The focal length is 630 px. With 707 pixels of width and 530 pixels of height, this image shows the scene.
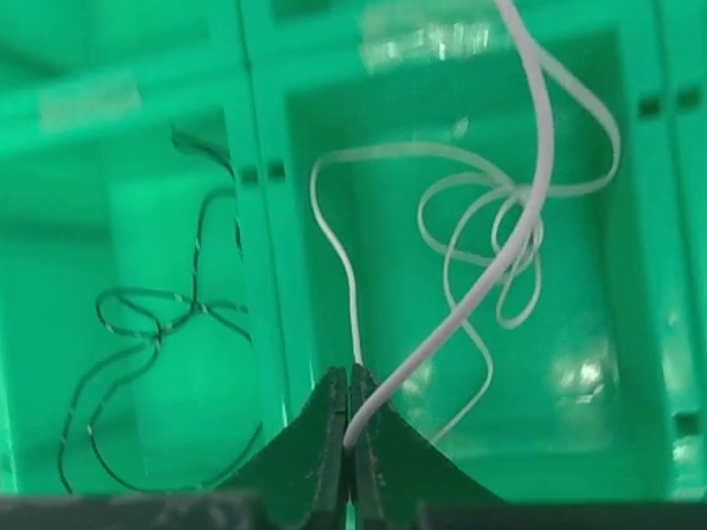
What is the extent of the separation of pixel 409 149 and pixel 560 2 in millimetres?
93

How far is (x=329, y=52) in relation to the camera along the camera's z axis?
0.654 ft

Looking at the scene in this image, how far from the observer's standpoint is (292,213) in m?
0.201

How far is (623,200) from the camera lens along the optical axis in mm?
195

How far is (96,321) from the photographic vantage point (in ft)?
0.902

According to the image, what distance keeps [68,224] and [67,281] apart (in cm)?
2.4

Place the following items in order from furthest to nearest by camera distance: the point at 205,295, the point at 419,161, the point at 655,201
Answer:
the point at 205,295 → the point at 419,161 → the point at 655,201

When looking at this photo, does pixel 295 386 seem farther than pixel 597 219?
No

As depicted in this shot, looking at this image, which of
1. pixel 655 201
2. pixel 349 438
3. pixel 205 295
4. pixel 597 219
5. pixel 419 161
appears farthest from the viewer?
pixel 205 295

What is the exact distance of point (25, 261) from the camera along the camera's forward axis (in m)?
0.244

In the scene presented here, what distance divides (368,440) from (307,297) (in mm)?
105

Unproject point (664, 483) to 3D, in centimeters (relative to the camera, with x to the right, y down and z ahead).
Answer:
(9.2, 6.5, 18.3)

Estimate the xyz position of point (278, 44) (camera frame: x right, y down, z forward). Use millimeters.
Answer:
(-24, -69, 204)

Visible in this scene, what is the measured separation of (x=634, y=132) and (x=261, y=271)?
4.60 inches

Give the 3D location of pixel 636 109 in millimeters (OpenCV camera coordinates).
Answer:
(78, -43, 176)

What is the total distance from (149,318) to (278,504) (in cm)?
24.0

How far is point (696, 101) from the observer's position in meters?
0.172

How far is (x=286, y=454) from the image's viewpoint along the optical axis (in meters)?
0.091

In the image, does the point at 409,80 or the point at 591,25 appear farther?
the point at 409,80

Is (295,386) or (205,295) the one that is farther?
(205,295)

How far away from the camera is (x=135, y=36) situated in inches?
11.78

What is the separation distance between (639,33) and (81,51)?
0.240m

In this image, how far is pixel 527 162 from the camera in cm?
25.0
